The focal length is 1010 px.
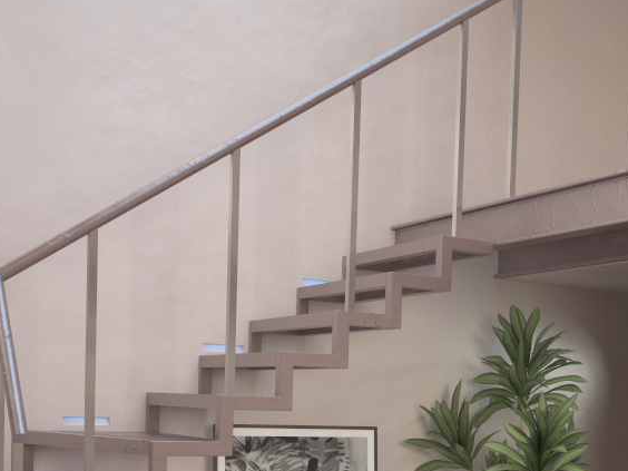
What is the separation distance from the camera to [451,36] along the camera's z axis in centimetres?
580

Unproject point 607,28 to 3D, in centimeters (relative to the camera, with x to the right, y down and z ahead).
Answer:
(177, -122, 635)

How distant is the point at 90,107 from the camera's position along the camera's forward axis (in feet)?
15.9

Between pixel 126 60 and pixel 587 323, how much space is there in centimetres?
301

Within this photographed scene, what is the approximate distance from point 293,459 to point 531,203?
1.69 meters

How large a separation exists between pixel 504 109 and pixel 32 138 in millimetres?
2620

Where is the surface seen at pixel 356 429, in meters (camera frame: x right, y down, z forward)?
(0.21, 0.98, 5.11)

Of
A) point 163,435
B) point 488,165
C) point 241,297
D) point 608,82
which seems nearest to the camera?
point 163,435

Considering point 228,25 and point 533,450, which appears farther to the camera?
point 228,25

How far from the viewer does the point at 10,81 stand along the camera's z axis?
4.69 metres

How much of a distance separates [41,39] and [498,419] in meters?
3.02

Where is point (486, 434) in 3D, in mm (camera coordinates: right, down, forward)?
(974, 1114, 5609)

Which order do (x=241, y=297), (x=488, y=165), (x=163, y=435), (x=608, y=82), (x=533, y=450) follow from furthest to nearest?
(x=608, y=82) > (x=488, y=165) > (x=241, y=297) > (x=533, y=450) > (x=163, y=435)

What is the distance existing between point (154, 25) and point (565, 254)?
2.28m

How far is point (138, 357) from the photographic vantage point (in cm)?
476

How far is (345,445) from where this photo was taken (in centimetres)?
507

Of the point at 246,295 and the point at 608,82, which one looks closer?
the point at 246,295

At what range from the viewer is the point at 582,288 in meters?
6.03

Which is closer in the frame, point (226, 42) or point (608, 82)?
point (226, 42)

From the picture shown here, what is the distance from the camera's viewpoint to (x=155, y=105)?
4.97 m

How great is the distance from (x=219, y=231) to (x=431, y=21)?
5.61ft

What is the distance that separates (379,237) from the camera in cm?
544

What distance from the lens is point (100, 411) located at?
4648mm
